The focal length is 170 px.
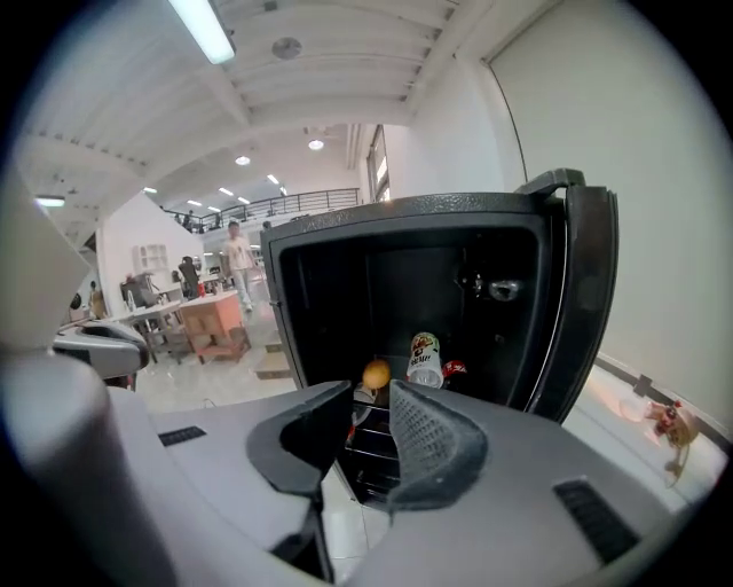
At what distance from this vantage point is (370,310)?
571 mm

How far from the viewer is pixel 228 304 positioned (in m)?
1.836

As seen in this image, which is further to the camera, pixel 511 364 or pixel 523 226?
pixel 511 364

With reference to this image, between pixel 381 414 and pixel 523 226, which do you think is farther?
pixel 381 414

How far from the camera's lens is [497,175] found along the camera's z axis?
890 millimetres

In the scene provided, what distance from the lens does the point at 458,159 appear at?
122.5 centimetres

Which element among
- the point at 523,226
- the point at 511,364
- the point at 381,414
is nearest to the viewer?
the point at 523,226

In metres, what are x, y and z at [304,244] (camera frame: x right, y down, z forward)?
(-0.087, -0.067, 0.222)

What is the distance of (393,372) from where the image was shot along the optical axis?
0.541m

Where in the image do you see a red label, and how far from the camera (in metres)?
[456,368], 0.372 metres

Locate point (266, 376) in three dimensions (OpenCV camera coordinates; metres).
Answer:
(-1.046, 0.837, 1.539)

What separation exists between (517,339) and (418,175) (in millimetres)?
2536

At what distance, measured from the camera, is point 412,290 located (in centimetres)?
51.4

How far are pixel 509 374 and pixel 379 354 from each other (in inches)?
17.90

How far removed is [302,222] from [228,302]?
2333mm

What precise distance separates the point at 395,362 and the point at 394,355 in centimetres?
2.8

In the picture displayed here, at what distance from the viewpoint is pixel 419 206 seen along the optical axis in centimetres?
16.8

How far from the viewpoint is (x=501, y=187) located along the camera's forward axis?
2.934 ft

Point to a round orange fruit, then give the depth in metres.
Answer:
[377, 375], 0.415 metres
